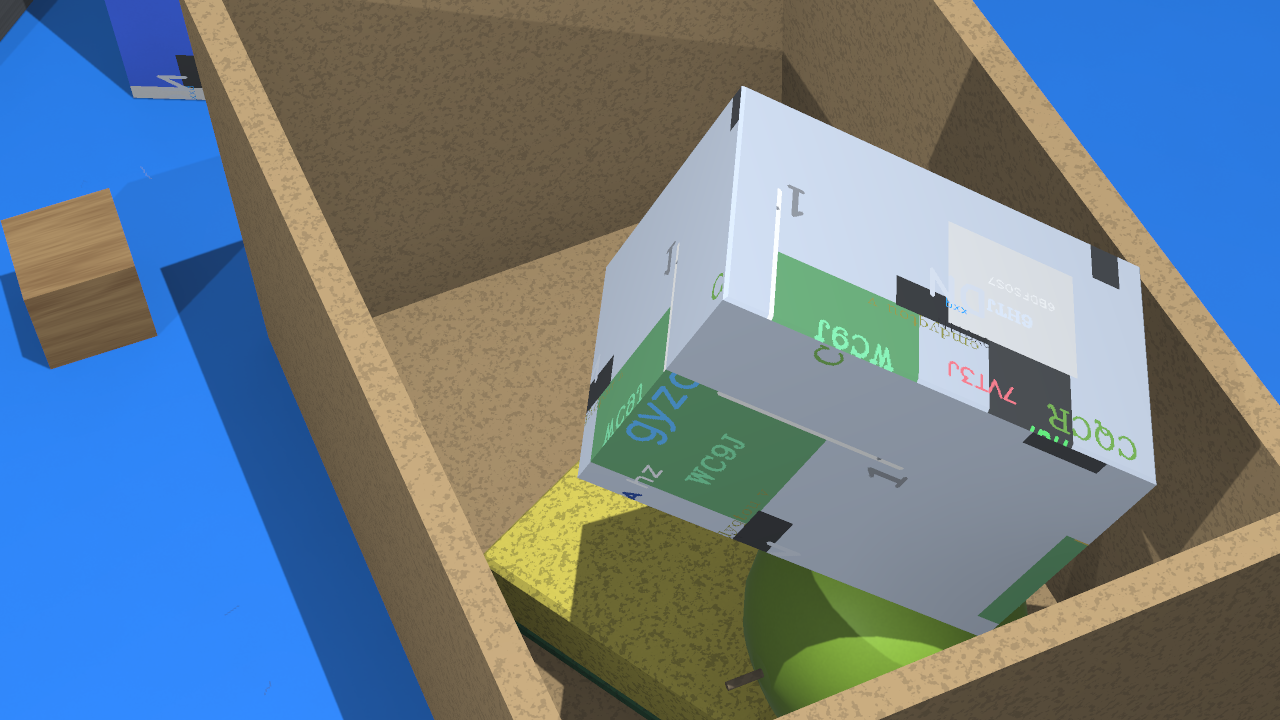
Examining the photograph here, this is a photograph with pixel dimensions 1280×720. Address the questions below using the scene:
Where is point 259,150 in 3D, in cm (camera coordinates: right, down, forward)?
(-10.2, -5.6, 63.4)

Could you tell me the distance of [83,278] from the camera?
0.782 metres

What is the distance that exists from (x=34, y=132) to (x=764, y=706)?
38.5 centimetres

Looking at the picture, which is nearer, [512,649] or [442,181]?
[512,649]

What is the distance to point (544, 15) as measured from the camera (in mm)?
738

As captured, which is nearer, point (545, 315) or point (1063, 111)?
point (545, 315)

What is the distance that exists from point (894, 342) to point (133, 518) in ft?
1.100

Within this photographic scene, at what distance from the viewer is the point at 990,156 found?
659mm

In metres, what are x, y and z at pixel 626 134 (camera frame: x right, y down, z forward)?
(-0.005, -0.076, 0.795)

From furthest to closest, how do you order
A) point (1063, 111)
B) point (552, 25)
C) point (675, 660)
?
point (1063, 111)
point (552, 25)
point (675, 660)

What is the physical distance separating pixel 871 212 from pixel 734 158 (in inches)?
1.40

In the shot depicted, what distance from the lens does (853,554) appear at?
1.857 feet

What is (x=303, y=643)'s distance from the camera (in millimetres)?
737

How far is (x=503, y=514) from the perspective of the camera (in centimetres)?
76.0

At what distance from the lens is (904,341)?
0.524 meters

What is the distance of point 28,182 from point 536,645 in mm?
277

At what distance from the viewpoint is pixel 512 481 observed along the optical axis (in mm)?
768
